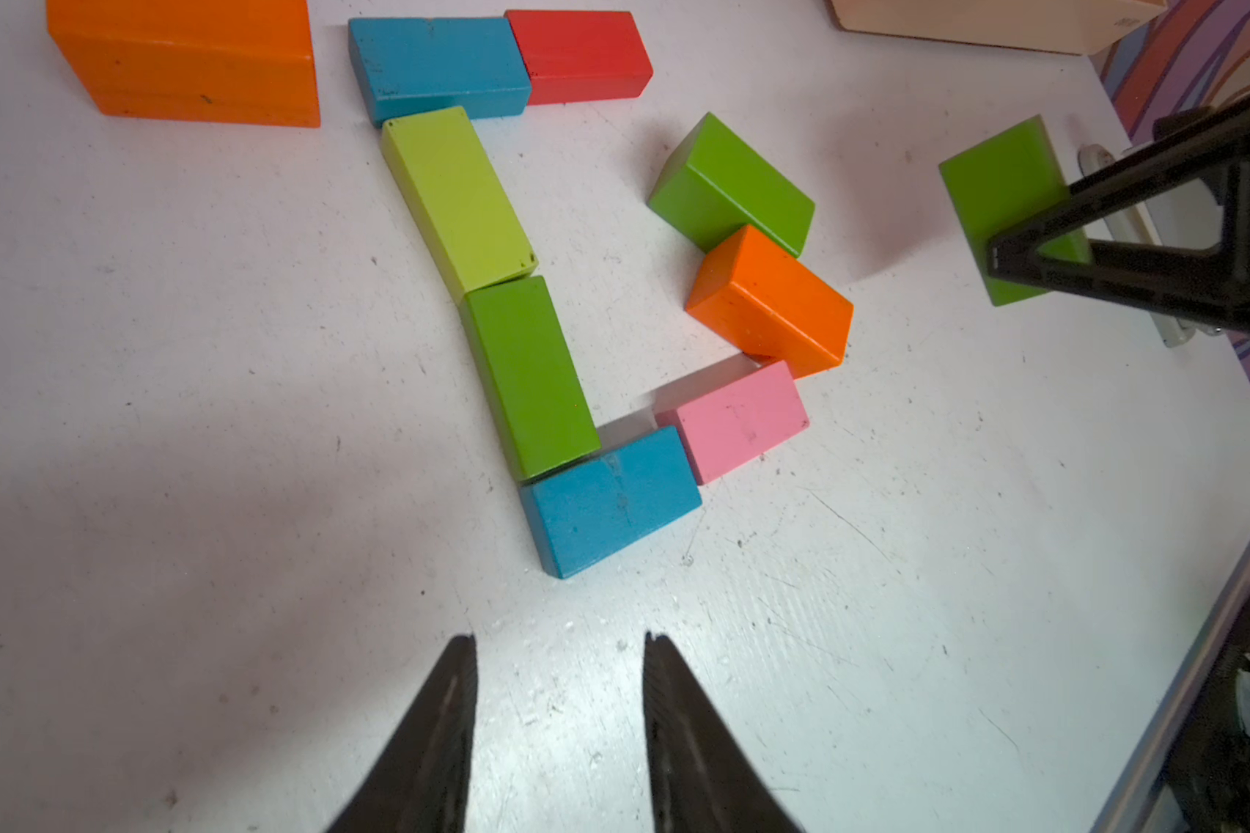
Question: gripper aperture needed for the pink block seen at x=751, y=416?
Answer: around 2.8 centimeters

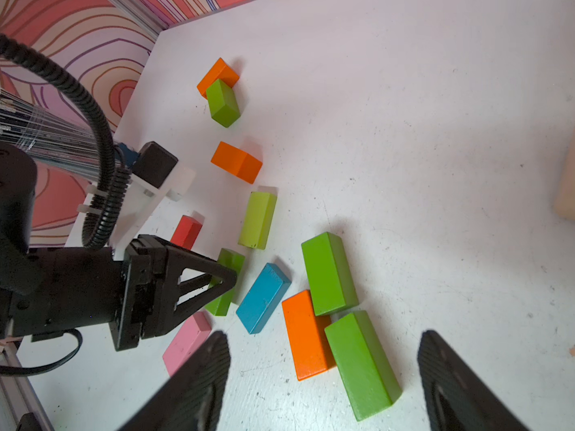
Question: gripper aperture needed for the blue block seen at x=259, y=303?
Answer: around 3.3 centimeters

